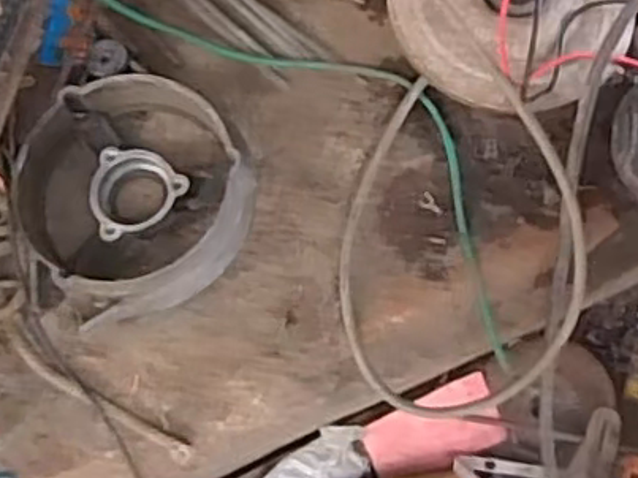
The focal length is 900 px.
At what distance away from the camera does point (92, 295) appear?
0.47m

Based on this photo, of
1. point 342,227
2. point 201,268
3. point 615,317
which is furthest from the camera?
point 615,317

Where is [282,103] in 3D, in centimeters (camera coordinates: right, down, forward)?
(-2.2, -8.1, 53.1)

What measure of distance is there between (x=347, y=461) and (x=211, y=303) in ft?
0.56

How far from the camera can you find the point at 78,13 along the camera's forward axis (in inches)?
21.09

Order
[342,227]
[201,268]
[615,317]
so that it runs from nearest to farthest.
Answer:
[201,268]
[342,227]
[615,317]

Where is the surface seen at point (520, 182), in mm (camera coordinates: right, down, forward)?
(119, -34, 546)

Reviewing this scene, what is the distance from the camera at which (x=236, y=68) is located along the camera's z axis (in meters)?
0.54

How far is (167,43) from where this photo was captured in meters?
0.54

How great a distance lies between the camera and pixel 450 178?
0.54 metres

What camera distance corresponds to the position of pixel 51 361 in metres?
0.48

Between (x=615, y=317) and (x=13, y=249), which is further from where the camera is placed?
(x=615, y=317)

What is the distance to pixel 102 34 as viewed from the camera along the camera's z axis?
532 mm

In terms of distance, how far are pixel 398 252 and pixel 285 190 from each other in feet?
0.24

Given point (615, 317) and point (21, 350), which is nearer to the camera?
point (21, 350)

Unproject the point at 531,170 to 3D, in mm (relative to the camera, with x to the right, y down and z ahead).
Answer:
(127, -42, 549)

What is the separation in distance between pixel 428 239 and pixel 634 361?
0.22 m

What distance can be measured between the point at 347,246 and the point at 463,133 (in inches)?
3.94

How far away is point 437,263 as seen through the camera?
53.1cm

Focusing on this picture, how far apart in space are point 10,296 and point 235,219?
12.9 cm

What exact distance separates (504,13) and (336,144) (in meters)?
0.12

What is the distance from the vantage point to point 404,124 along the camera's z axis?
1.754 ft

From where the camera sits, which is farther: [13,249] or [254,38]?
[254,38]
